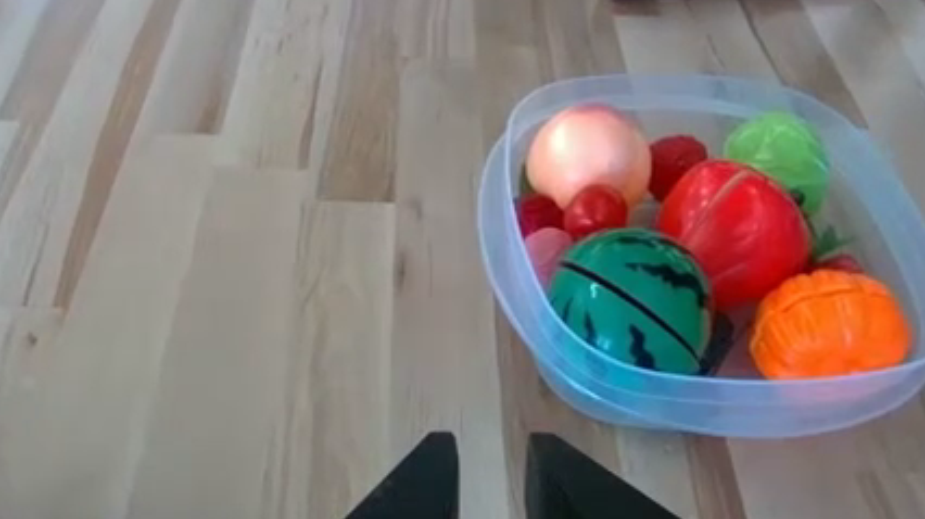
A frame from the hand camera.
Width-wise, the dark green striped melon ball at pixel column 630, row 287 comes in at 5.6cm.
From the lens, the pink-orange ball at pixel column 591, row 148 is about 28.7cm away.
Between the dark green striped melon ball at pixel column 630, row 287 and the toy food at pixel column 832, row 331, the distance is 7.1cm.
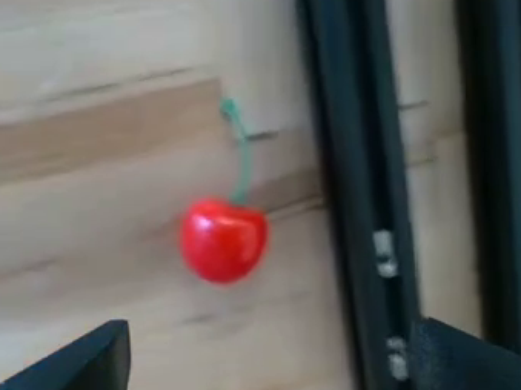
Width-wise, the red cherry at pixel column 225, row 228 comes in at 2.6cm.
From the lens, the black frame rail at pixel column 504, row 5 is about 15.8cm away.
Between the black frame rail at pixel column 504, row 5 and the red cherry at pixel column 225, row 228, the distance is 11.4cm.
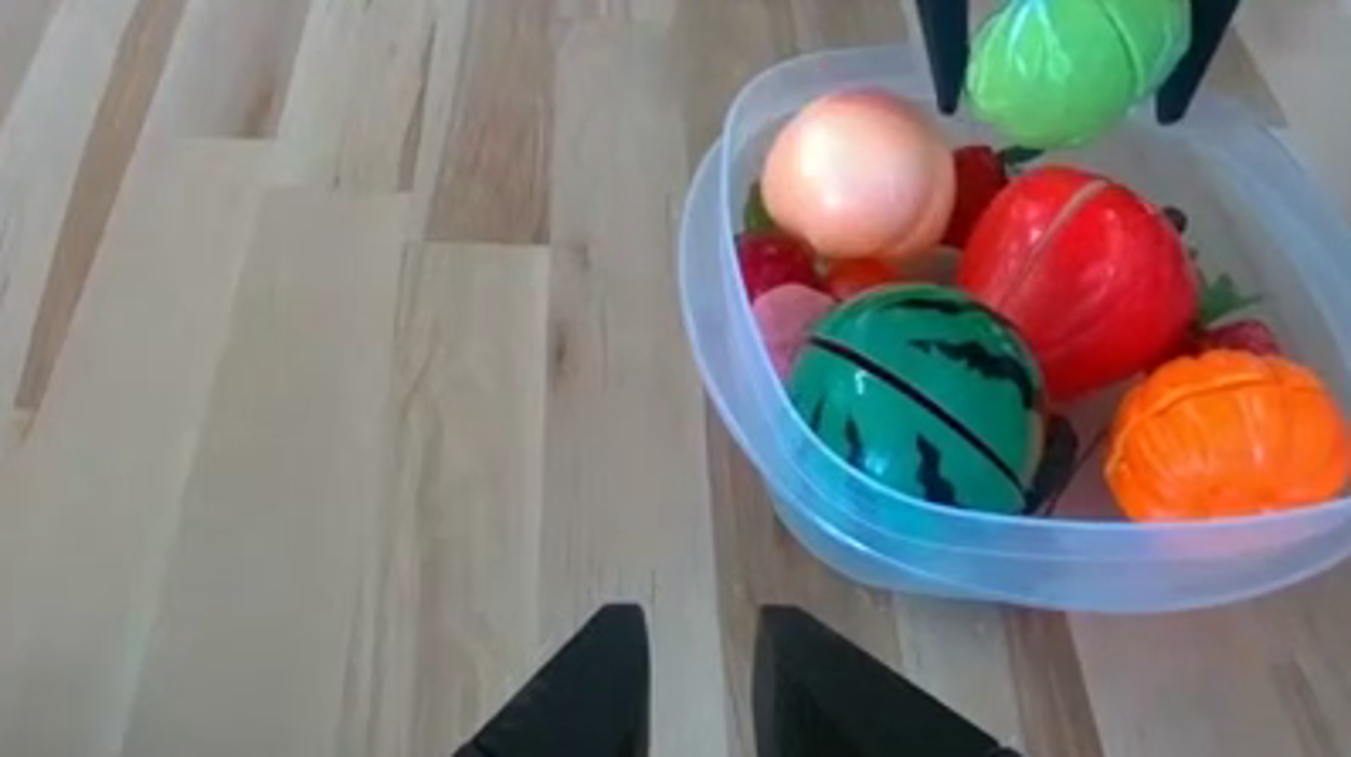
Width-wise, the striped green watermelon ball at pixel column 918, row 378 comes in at 5.7cm.
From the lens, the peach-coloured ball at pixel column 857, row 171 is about 28.8cm away.
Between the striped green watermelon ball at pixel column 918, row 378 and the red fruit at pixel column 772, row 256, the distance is 7.2cm.
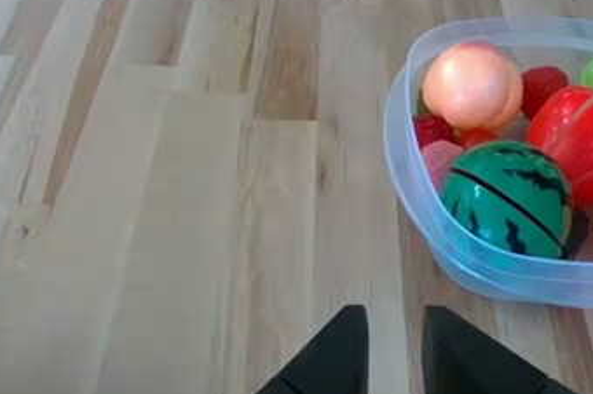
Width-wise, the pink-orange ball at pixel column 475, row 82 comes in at 4.9cm.
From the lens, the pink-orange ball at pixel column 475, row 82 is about 28.7cm away.
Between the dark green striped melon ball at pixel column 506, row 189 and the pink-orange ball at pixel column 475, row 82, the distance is 7.5cm.
